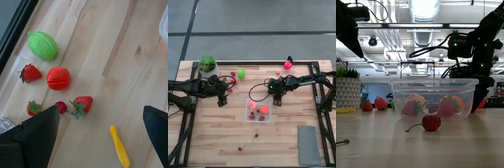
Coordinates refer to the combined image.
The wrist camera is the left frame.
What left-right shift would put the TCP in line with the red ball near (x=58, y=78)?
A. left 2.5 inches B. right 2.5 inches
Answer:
A.
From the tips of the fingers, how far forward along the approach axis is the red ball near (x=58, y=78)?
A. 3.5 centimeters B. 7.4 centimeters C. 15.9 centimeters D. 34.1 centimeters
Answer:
C.
